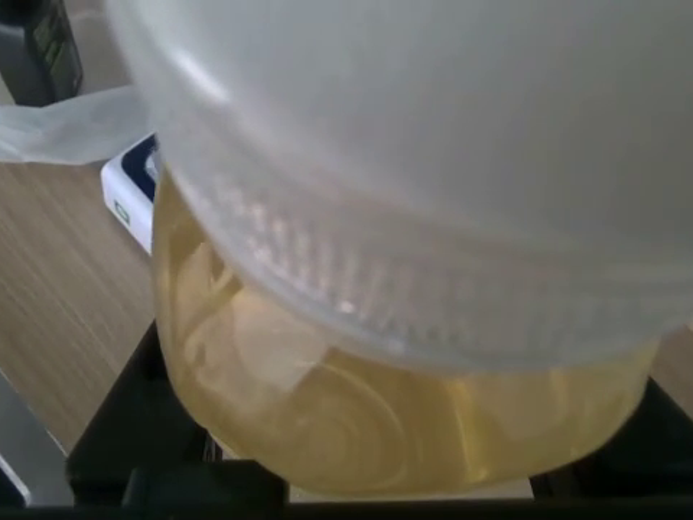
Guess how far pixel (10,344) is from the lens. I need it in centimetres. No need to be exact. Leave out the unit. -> 29
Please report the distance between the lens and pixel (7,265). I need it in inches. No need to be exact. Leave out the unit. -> 12
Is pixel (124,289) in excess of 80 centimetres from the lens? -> No
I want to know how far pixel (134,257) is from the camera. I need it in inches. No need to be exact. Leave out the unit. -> 14
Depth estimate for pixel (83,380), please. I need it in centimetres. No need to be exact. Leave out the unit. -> 30
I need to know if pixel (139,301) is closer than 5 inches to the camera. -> No
